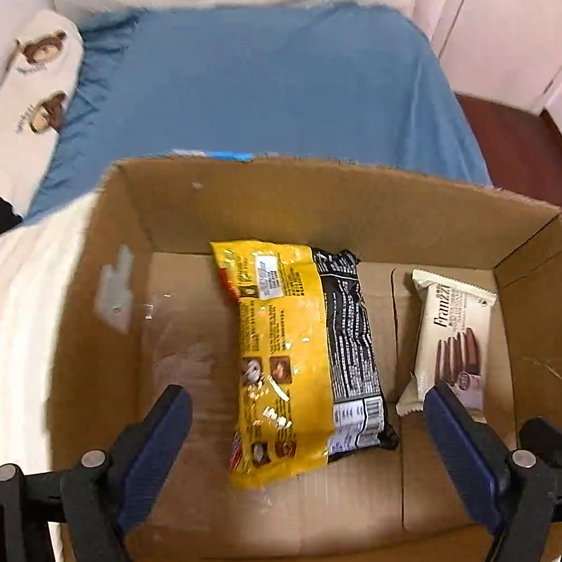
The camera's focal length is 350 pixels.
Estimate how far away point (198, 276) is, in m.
0.26
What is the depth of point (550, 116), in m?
1.50
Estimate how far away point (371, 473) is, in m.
0.23
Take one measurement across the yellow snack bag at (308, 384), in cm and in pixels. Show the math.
True size ~ 15.8 cm
Edge pixels: (297, 245), (315, 467)
Size in pixels = sqrt((315 - 297)**2 + (467 - 245)**2) = 223 px
